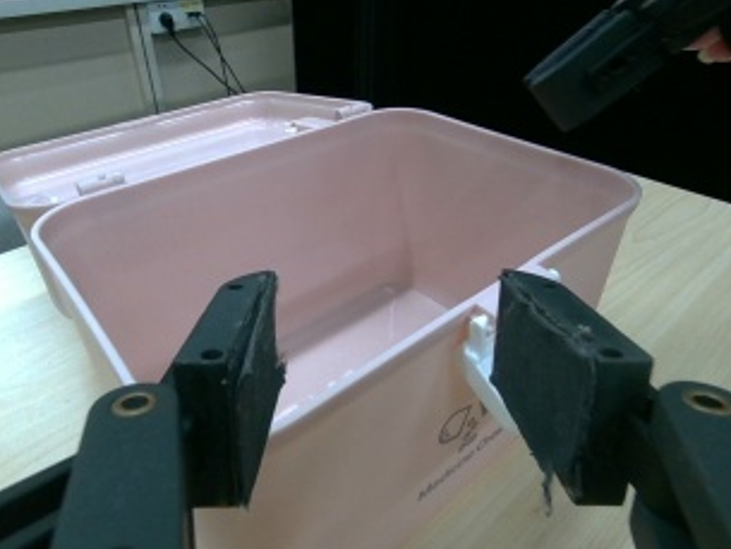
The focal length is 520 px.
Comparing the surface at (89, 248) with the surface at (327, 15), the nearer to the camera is the surface at (89, 248).
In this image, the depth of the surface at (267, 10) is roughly sixty-three inches.
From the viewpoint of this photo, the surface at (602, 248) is nine inches away.
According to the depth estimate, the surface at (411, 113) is twelve inches from the camera.
